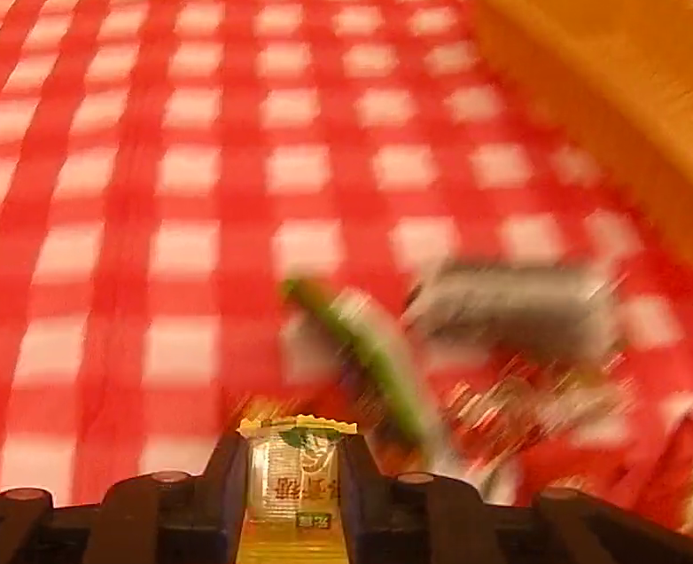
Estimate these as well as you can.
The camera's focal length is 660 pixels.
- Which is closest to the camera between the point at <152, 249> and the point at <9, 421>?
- the point at <9, 421>
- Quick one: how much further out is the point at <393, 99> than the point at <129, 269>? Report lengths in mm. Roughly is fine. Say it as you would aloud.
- one hundred seven millimetres
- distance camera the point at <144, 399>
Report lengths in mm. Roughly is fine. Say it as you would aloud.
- two hundred forty-five millimetres
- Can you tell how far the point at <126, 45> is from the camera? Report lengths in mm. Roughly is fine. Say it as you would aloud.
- four hundred seven millimetres
